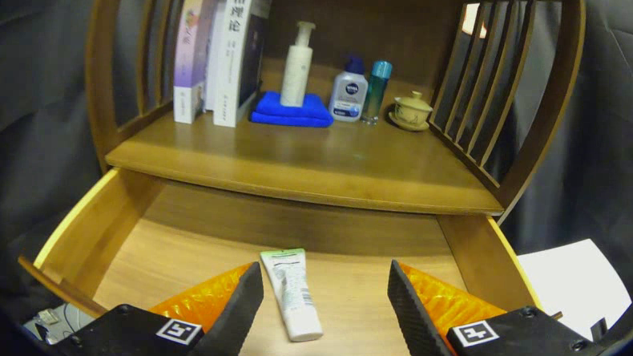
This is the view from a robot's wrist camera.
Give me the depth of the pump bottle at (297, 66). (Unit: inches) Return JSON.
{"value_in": 16.3}
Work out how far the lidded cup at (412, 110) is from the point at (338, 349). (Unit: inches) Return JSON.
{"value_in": 18.1}
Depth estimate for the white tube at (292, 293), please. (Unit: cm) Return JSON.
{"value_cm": 26.0}
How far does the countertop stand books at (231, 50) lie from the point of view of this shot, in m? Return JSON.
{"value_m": 0.308}
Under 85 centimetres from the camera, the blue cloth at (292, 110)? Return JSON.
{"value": true}
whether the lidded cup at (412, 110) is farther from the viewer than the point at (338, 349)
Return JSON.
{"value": true}
